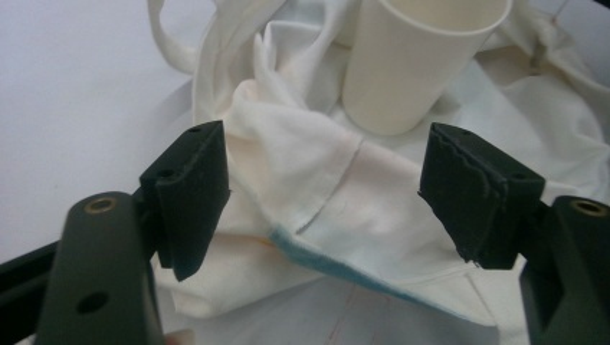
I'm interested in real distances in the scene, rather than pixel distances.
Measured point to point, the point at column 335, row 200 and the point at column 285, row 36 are 0.098 m apart.
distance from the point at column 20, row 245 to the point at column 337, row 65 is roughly 0.225 m
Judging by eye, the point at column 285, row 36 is 0.176 m from the camera.
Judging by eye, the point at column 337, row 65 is 0.220 m from the camera.
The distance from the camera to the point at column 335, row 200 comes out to 0.148 m.
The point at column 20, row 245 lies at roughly 0.180 m from the camera.
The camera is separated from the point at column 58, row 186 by 0.196 m.
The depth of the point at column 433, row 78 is 0.178 m.
